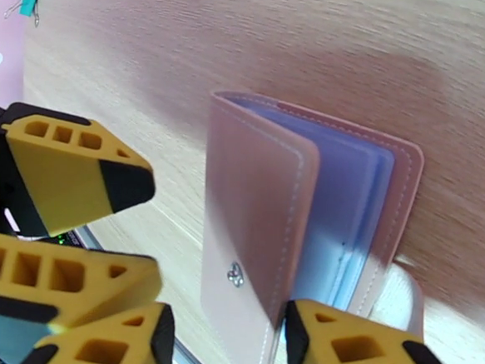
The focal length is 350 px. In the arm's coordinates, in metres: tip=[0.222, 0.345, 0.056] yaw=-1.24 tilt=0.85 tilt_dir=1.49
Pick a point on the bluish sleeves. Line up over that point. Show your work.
Bluish sleeves: pixel (355, 206)
Going straight down, the gripper lands at: (256, 302)
Offset right in the image ≈ 0.014 m
Offset up in the image ≈ 0.025 m
Image right, in the arm's axes = (cos(yaw), sin(yaw)) = (cos(-1.24), sin(-1.24)) = (0.325, -0.946)
Image up, in the arm's axes = (-sin(yaw), cos(yaw)) = (0.946, 0.325)
Move = offset right * image right + offset up * image up = 0.014 * (0.325, -0.946) + 0.025 * (0.946, 0.325) = (0.028, -0.005) m
New position = tip + move = (0.222, 0.345) + (0.028, -0.005) = (0.250, 0.340) m
Length of the move = sqrt(0.028^2 + (-0.005)^2) = 0.028 m
Lined up already (within 0.02 m)? 0.028 >= 0.02, so no
